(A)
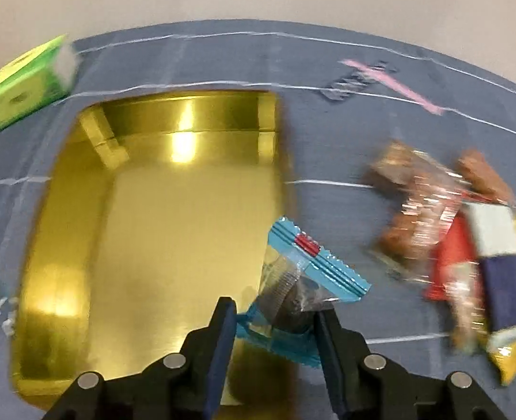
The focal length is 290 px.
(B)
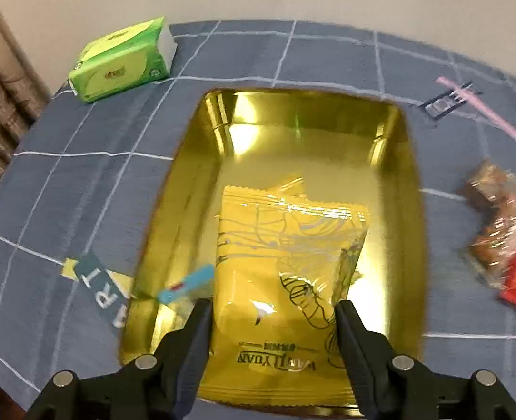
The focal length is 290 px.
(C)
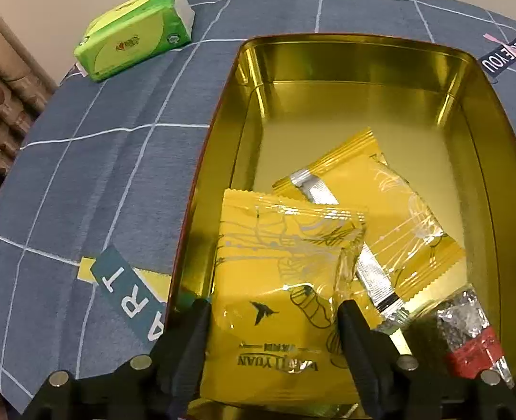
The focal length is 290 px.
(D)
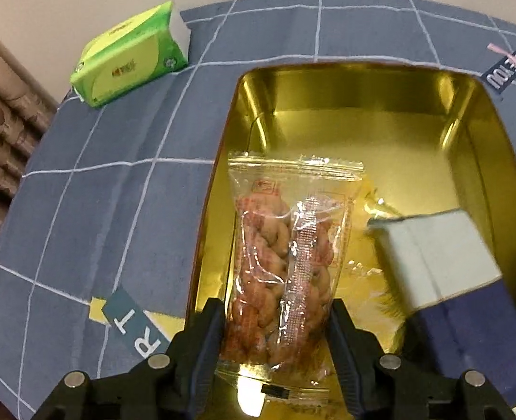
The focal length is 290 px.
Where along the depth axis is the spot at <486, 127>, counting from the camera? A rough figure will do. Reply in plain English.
The picture puts the spot at <486, 127> at a depth of 15 cm.
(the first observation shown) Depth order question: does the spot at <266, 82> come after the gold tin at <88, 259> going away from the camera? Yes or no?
yes
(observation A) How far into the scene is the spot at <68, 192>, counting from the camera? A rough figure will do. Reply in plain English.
From the lens, the spot at <68, 192> is about 20 cm away.
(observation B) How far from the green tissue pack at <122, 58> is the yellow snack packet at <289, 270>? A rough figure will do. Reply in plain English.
The actual distance between the yellow snack packet at <289, 270> and the green tissue pack at <122, 58> is close to 34 cm.
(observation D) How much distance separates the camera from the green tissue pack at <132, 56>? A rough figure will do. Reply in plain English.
The range from the camera to the green tissue pack at <132, 56> is 26 cm.
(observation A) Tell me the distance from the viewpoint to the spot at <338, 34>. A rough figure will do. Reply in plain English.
Looking through the camera, the spot at <338, 34> is about 37 cm away.
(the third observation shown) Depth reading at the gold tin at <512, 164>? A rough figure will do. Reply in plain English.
The picture puts the gold tin at <512, 164> at a depth of 12 cm.
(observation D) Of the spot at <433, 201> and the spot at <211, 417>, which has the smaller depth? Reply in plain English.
Between the spot at <433, 201> and the spot at <211, 417>, the lens is nearest to the spot at <211, 417>.
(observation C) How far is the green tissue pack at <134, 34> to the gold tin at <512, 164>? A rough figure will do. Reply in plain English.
Between the green tissue pack at <134, 34> and the gold tin at <512, 164>, the distance is 36 cm.
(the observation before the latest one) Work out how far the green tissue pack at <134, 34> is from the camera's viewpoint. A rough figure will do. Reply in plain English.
The estimated depth of the green tissue pack at <134, 34> from the camera is 26 cm.
